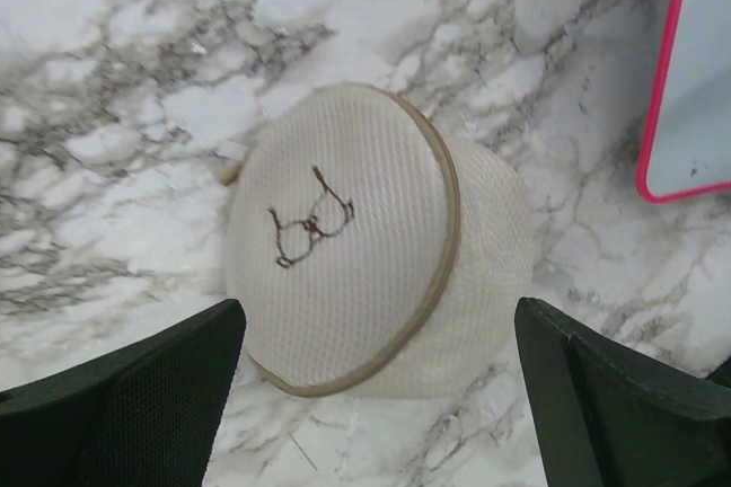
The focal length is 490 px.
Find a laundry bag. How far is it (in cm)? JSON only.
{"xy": [379, 247], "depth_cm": 23.0}
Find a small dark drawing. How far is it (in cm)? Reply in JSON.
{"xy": [313, 224], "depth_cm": 25.2}
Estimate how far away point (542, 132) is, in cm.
37.9
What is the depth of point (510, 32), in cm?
37.6
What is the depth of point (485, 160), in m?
0.273
